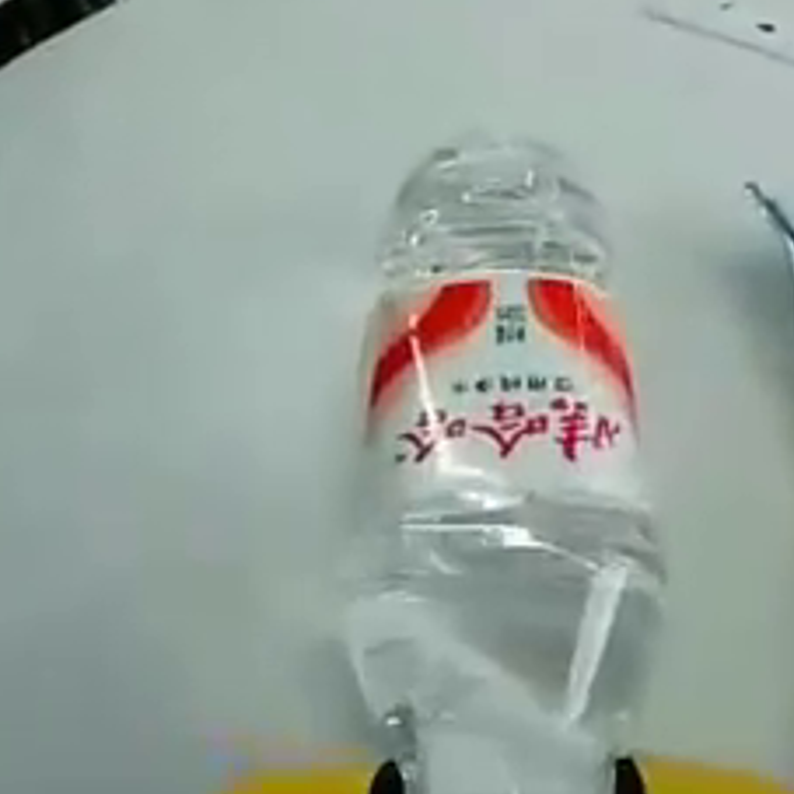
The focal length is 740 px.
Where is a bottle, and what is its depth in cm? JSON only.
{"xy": [505, 561], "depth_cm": 11.5}
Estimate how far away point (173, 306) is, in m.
0.239
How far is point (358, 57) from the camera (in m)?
0.348
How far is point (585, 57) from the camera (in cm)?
32.0
